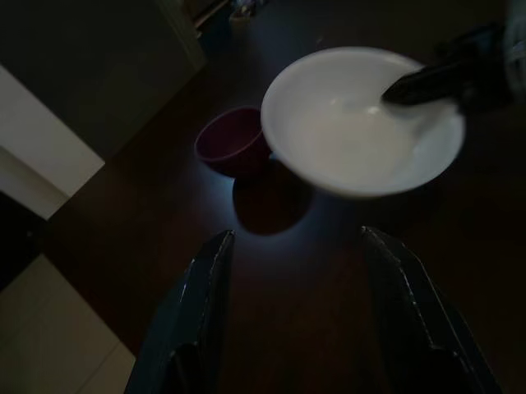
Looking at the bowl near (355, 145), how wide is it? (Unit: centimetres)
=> 15.5cm
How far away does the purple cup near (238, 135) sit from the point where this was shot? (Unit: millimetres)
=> 409mm
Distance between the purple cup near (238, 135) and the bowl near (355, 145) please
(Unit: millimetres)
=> 155mm
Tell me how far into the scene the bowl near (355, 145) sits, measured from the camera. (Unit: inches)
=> 12.2in
